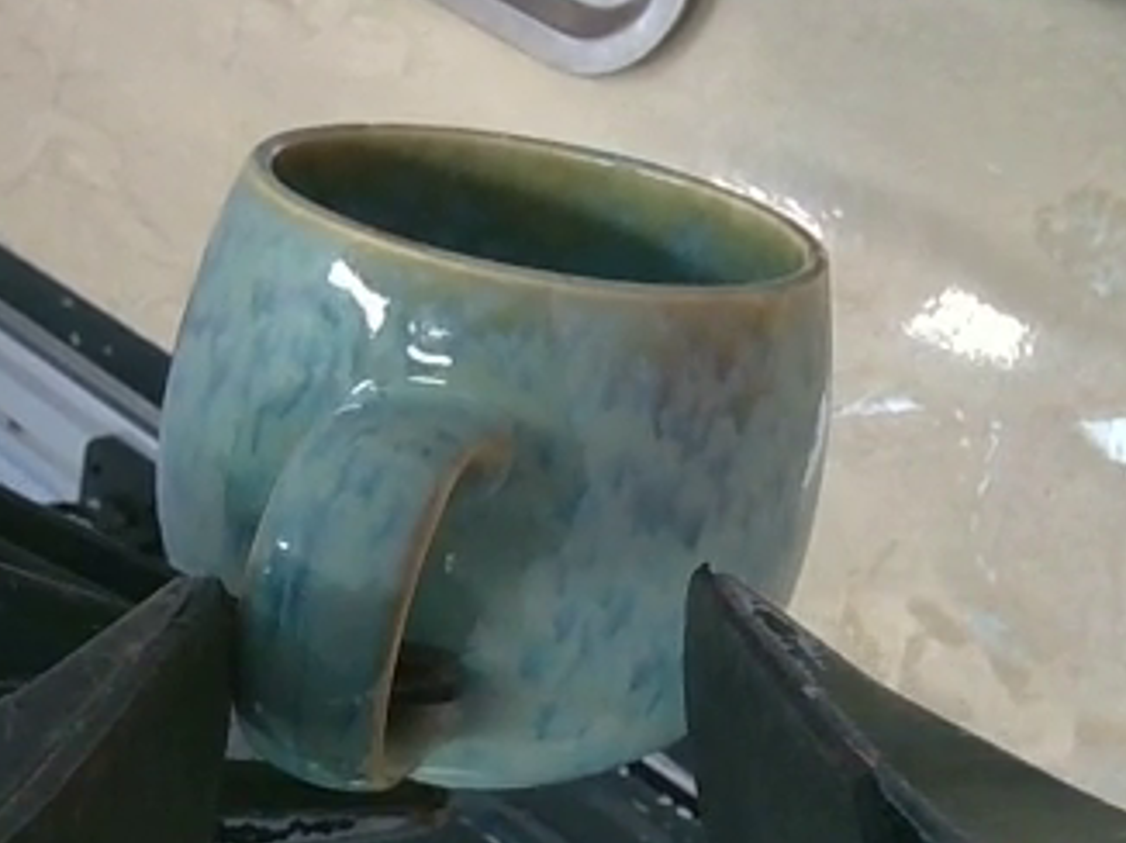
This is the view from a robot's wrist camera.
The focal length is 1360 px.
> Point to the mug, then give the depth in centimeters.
(530, 364), 16 centimeters
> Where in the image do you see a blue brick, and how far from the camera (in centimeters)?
Blue brick not found.
